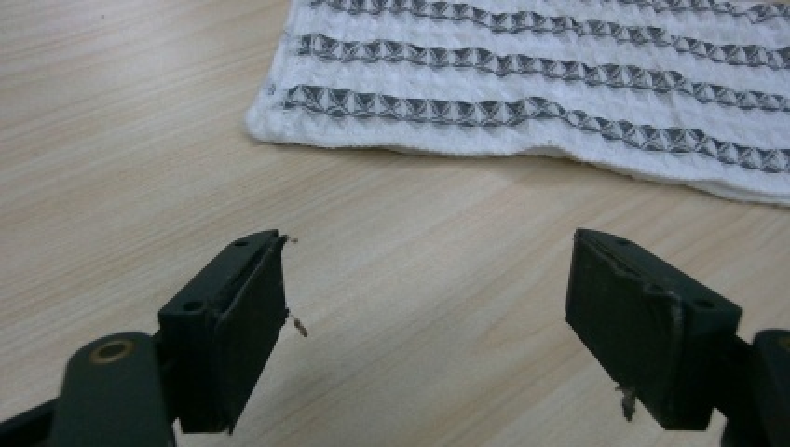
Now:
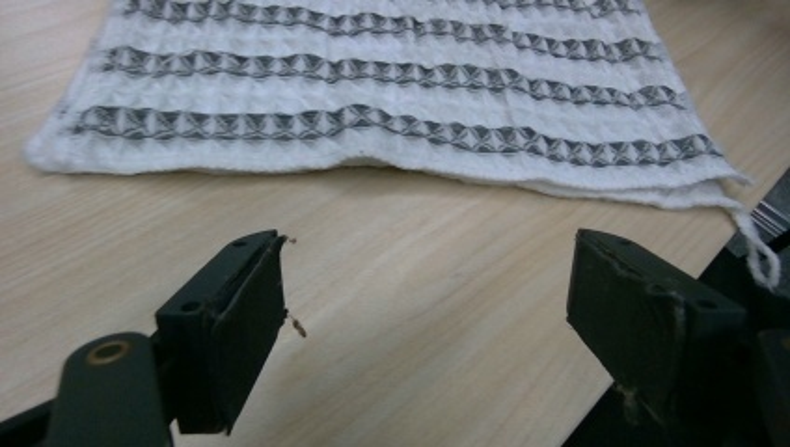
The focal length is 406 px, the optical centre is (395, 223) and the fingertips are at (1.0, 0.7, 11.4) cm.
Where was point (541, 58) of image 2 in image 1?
[701, 62]
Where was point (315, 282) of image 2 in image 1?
[498, 263]
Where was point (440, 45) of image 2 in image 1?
[600, 46]
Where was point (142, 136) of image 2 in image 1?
[342, 114]
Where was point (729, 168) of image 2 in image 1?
out of view
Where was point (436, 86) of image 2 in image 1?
[601, 85]
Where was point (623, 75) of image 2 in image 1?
[786, 82]
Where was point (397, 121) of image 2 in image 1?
[571, 116]
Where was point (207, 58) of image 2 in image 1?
[389, 47]
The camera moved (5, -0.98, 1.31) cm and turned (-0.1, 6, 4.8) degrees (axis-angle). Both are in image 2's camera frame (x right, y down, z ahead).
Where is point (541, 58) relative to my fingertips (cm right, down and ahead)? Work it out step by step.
Same point in image 1: (701, 62)
Lens distortion: small
Corrected for the turn = (701, 62) rotated by (0.1, -6, -4.8) degrees = (626, 50)
Parallax in x = 626 − 541 = 85 px
Pixels from centre = 626 − 395 = 231 px
Depth = (focal length × move right − pixels from centre × move ahead) ÷ parallax = (406 × 5 − 231 × 1.31) ÷ 85 = (2030 − 302.61) ÷ 85 = 1727.39 ÷ 85 = 20.3 cm
Right of the camera = (x − centre x) × depth ÷ focal length = (541 − 395) × 20.3 ÷ 406 = 7.3 cm
Down from the camera = (y − centre y) × depth ÷ focal length = (58 − 223) × 20.3 ÷ 406 = -8.2 cm
From the fingertips = (right, down, depth) − fingertips = (7.3, -8.2, 20.3) − (1.0, 0.7, 11.4) = (6.3, -8.9, 8.9) cm
Between the fingers? no
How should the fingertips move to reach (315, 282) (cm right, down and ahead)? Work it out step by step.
Same point in image 1: (498, 263)
Lens distortion: small
Corrected for the turn = (498, 263) rotated by (0.1, -6, -4.8) degrees = (457, 255)
Parallax in x = 457 − 315 = 142 px
Pixels from centre = 457 − 395 = 62 px
Depth = (focal length × move right − pixels from centre × move ahead) ÷ parallax = (406 × 5 − 62 × 1.31) ÷ 142 = (2030 − 81.22) ÷ 142 = 1948.78 ÷ 142 = 13.7 cm
Right of the camera = (x − centre x) × depth ÷ focal length = (315 − 395) × 13.7 ÷ 406 = -2.7 cm
Down from the camera = (y − centre y) × depth ÷ focal length = (282 − 223) × 13.7 ÷ 406 = 2.0 cm
From the fingertips = (right, down, depth) − fingertips = (-2.7, 2.0, 13.7) − (1.0, 0.7, 11.4) = (-3.7, 1.3, 2.3) cm
Between the fingers? no
